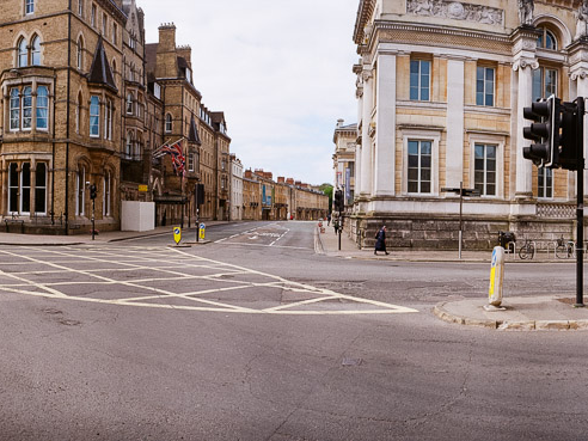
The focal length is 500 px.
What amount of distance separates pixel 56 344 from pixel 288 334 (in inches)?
114

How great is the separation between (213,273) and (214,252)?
7.58m

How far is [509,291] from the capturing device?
11.7m

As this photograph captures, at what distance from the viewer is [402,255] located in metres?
21.9

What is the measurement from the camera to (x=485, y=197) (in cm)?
2578

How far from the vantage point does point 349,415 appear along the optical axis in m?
3.98

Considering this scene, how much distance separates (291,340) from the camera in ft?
20.7

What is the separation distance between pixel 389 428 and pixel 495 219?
23.8 metres

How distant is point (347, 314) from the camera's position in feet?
26.9

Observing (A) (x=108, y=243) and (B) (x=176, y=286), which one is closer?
(B) (x=176, y=286)

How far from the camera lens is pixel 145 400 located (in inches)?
158

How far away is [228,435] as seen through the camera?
3482 millimetres

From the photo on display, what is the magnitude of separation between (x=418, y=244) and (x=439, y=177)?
135 inches

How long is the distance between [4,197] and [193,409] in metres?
30.3

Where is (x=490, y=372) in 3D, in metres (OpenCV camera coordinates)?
(1.97, 1.54, 5.35)

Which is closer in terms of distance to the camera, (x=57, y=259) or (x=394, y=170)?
(x=57, y=259)

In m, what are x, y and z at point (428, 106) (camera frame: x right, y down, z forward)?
(6.43, -5.53, 25.33)

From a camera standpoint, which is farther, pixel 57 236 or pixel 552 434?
pixel 57 236

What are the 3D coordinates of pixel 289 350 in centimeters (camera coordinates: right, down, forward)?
(-7, 150, 579)

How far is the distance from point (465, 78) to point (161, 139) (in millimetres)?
34858

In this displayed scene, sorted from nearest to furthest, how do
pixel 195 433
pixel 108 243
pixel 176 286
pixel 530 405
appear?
pixel 195 433 → pixel 530 405 → pixel 176 286 → pixel 108 243

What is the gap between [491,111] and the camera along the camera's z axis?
1025 inches

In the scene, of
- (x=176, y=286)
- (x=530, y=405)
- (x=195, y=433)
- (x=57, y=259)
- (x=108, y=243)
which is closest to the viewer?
(x=195, y=433)
